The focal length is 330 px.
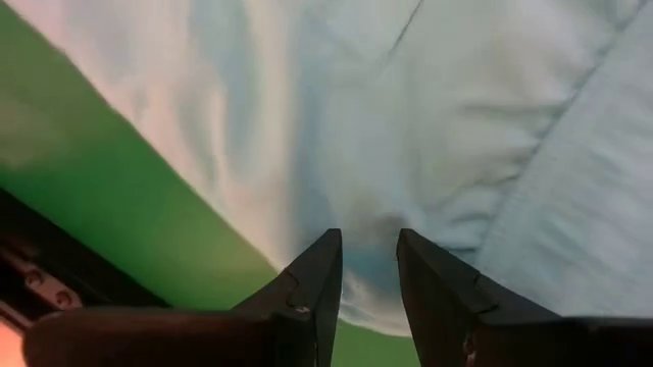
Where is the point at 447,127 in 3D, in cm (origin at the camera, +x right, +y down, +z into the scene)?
(4.2, -2.1, 11.7)

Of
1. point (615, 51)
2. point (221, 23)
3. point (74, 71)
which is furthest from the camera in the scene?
point (74, 71)

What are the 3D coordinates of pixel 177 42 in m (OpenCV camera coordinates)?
(-0.068, -0.064, 0.145)

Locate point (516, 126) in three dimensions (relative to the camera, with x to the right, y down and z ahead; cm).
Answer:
(6.4, -2.1, 11.3)

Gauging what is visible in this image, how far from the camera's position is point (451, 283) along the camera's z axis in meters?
0.068

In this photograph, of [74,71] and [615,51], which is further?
[74,71]

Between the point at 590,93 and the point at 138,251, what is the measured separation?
0.223 m

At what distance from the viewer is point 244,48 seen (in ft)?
0.441

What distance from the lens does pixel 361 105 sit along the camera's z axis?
12.6 cm

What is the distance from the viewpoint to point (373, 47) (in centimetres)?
12.1

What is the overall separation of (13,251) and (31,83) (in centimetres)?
9.4

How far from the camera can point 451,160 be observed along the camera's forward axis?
0.118m

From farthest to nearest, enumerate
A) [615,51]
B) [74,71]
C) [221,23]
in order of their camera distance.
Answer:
[74,71] → [221,23] → [615,51]

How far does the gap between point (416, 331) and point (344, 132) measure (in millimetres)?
75

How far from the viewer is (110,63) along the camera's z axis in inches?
6.42

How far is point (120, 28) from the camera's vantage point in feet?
0.513

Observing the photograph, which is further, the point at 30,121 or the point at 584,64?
the point at 30,121

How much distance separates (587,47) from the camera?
0.104 metres

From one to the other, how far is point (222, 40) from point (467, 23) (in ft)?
0.312

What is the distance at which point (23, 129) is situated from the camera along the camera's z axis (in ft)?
0.610

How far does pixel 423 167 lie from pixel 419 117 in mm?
18

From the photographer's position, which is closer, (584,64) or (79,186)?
(584,64)

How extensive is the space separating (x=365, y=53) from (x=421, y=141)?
3.8cm
